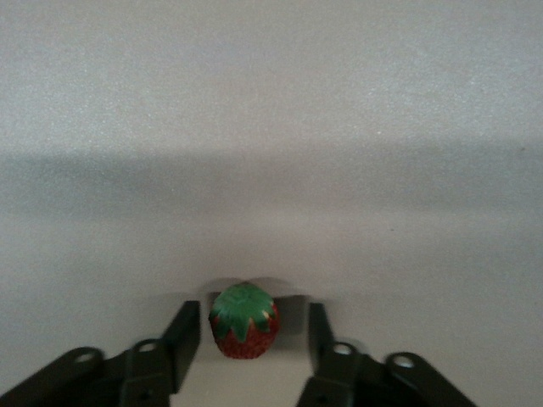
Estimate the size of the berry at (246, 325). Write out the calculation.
Actual size ~ 3.3 cm
Edges: (233, 284), (257, 357)
Apparent size = sqrt((257 - 233)**2 + (357 - 284)**2) = 77 px
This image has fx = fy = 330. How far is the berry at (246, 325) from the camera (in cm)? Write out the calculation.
Depth = focal length * actual size / apparent size = 330 * 3.3 / 77 = 14.1 cm
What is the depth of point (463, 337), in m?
0.16
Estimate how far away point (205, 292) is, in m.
0.16
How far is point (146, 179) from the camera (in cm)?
15.2
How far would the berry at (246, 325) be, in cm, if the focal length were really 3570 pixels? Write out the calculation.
Depth = focal length * actual size / apparent size = 3570 * 3.3 / 77 = 153.0 cm
